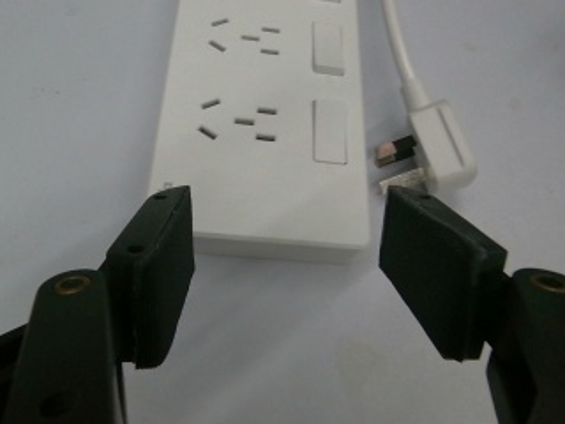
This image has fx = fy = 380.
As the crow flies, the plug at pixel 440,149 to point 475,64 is 9.6 centimetres.
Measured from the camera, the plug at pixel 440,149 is 15.5 centimetres away.
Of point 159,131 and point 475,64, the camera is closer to point 159,131.
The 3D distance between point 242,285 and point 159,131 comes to 7.0 centimetres.
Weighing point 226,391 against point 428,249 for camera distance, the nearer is point 428,249.
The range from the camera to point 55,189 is 15.5 centimetres.
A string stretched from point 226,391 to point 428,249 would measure 9.6 centimetres.
